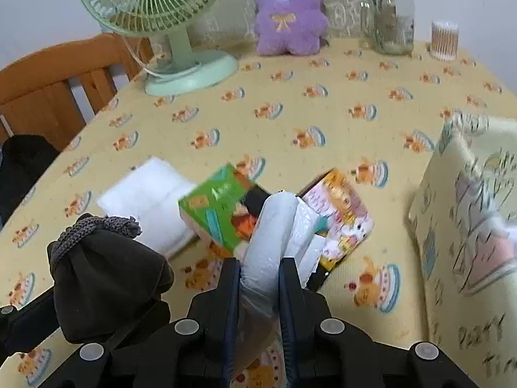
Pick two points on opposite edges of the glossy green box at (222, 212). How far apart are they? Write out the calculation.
Physical size ≈ 5.4 cm
Edges: (203, 237), (249, 179)
Size in pixels = sqrt((249 - 203)^2 + (237 - 179)^2) = 74 px
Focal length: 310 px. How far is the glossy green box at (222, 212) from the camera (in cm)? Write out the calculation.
Distance from the camera = focal length * physical size / size in pixels = 310 * 5.4 / 74 = 22.6 cm
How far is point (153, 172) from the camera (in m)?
0.256
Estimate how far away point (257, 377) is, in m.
0.153
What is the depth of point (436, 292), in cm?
13.8
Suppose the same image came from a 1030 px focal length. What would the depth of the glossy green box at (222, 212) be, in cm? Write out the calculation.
Distance from the camera = focal length * physical size / size in pixels = 1030 * 5.4 / 74 = 75.2 cm
